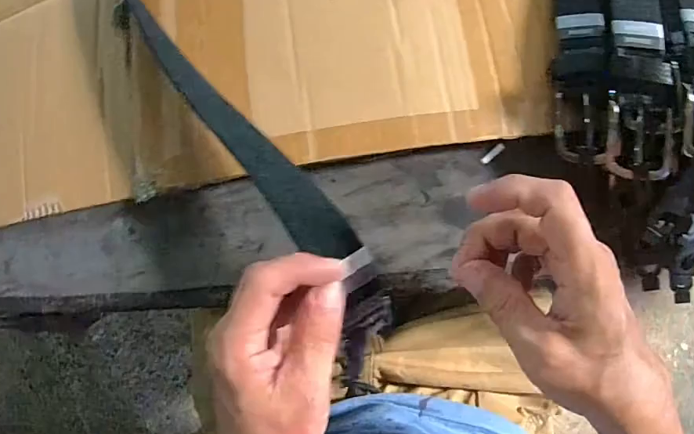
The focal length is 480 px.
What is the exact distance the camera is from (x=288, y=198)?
0.264m

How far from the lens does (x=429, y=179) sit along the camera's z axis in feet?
1.085

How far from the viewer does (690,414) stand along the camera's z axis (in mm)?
1018

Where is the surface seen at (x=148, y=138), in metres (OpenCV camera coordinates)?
(-0.146, -0.058, 0.332)

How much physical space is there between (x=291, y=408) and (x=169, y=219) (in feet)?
0.587

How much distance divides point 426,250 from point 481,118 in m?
0.096

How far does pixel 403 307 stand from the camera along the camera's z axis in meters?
0.502

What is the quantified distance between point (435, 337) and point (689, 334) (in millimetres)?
982

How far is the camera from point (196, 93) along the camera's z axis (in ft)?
0.974

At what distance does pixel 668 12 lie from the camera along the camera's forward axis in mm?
251

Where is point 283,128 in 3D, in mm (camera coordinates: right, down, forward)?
(-42, -60, 319)

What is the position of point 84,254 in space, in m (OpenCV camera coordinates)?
(-0.209, 0.029, 0.343)

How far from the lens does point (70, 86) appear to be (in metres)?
0.340

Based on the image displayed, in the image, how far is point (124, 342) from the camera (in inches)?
45.14

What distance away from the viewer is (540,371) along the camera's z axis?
0.204 meters
